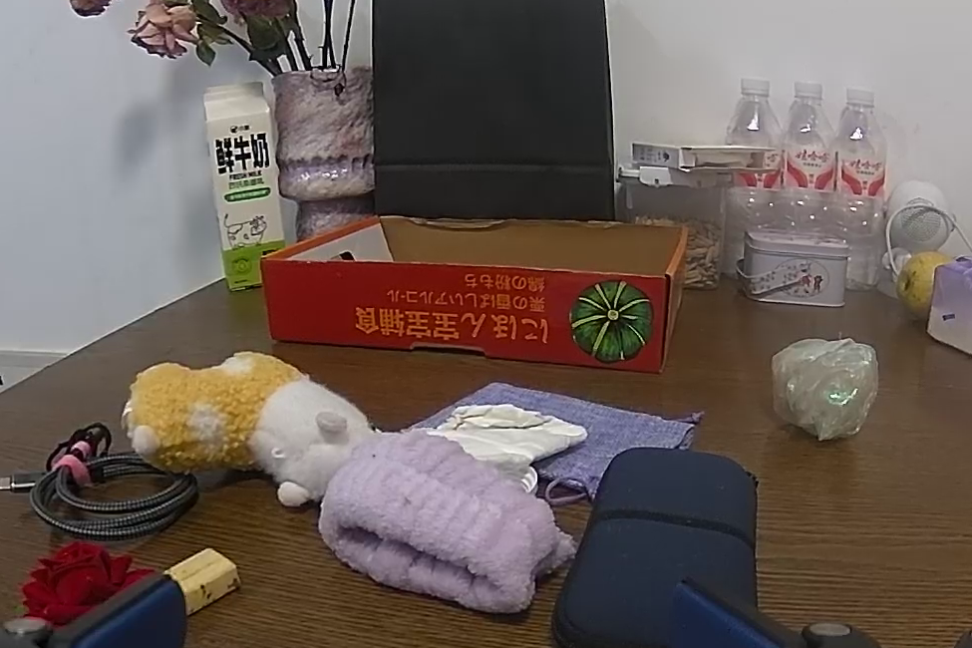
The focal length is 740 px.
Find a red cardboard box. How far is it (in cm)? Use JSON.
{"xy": [513, 288], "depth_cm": 51.2}
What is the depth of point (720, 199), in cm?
67.2
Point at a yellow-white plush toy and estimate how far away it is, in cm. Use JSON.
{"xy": [247, 414], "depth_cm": 36.4}
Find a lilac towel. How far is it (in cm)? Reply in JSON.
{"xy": [414, 513], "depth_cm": 27.5}
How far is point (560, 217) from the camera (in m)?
0.720
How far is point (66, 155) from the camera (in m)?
1.001
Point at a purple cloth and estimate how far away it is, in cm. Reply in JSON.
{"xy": [574, 473], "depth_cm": 35.9}
